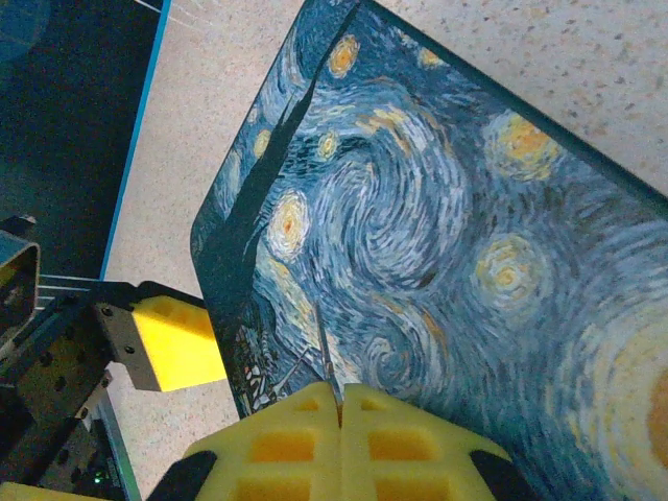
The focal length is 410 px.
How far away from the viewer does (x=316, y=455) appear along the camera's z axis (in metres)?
0.064

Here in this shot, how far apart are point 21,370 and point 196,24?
41.9 cm

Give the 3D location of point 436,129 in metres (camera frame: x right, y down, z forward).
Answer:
(0.024, -0.029, 0.095)

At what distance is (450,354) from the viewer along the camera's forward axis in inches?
3.35

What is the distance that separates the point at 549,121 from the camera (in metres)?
0.078

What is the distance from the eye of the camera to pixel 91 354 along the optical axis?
200 mm

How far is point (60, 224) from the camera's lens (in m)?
0.617

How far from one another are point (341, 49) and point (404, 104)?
36 millimetres

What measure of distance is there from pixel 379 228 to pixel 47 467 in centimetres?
17.7

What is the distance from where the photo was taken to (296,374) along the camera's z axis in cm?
12.2

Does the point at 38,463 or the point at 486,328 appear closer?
the point at 486,328

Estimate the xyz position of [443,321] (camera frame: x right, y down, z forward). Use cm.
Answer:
(2.3, 1.4, 8.8)

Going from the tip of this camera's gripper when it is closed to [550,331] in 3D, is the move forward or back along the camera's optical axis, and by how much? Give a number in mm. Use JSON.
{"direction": "back", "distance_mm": 22}

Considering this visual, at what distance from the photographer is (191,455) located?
0.207 ft

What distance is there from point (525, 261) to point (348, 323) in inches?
1.92

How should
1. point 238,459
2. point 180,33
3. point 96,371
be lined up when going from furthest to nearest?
point 180,33 > point 96,371 > point 238,459

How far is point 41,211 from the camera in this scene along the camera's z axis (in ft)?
1.957

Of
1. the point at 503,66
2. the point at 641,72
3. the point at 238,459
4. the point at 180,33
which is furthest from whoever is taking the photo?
the point at 180,33

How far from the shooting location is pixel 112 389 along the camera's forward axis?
0.507 m

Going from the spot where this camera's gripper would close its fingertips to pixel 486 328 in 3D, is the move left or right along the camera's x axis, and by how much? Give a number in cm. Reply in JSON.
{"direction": "right", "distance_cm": 2.8}

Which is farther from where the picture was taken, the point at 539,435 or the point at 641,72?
the point at 641,72

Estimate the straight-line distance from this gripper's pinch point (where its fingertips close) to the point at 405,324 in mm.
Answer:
24

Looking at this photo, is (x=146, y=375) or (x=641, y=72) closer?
(x=641, y=72)

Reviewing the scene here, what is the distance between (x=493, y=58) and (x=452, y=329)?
136 mm

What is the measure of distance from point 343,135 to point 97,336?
167 millimetres

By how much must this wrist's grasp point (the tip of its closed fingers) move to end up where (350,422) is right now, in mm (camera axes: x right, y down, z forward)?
(1, -5, -20)

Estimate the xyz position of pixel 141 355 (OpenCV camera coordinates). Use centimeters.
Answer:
(-10.2, 5.3, 21.4)
